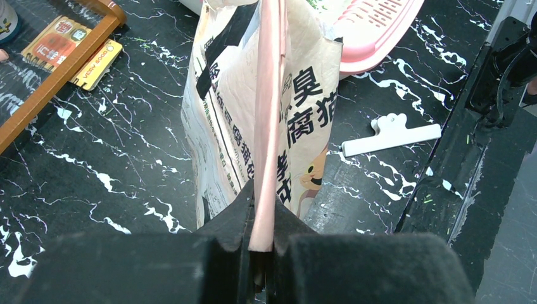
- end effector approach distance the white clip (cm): 17.9
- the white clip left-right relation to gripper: right
